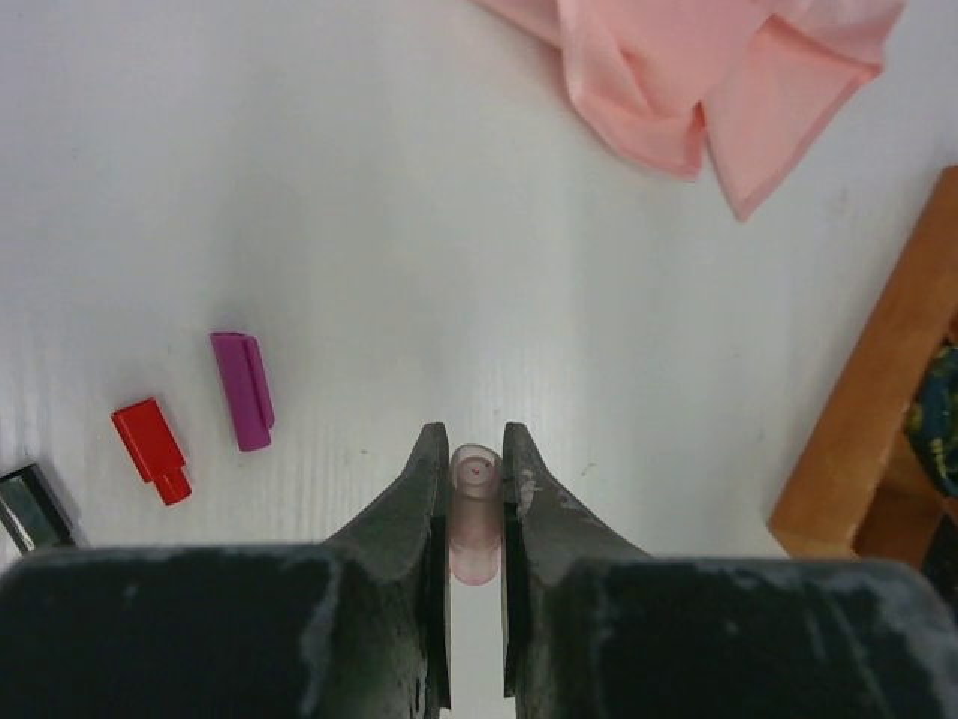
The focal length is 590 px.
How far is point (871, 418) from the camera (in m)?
0.365
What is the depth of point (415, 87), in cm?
23.3
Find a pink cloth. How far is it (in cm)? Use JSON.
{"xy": [753, 75], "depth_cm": 32.8}
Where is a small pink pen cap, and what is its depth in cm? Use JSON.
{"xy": [234, 348], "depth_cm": 19.4}
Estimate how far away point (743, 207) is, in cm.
33.9
